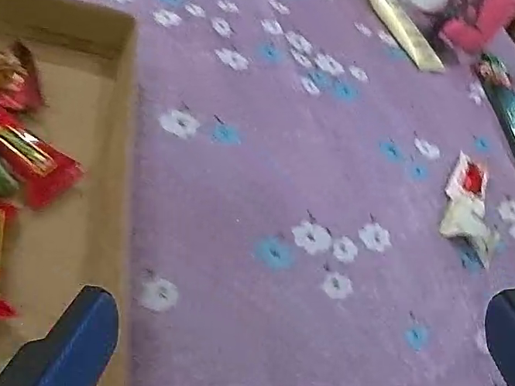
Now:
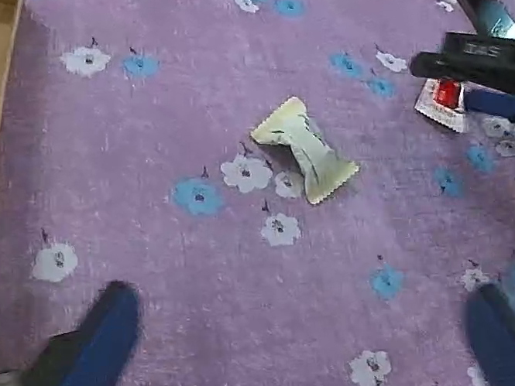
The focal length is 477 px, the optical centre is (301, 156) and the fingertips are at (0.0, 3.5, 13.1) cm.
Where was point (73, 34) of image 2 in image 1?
[166, 96]
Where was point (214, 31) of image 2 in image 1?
[285, 109]
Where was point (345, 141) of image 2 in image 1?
[388, 216]
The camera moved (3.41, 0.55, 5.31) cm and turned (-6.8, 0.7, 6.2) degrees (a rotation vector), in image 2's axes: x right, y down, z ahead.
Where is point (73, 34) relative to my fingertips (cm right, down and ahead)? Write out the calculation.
Same point in image 1: (166, 96)
Lens distortion: too large to triangulate
Estimated depth ≈ 25.2 cm
Right of the camera ≈ -13.5 cm
Down from the camera ≈ -7.2 cm
From the fingertips = (right, down, depth) − fingertips = (-13.5, -7.2, 25.2) − (0.0, 3.5, 13.1) = (-13.5, -10.7, 12.1) cm
Between the fingers? no
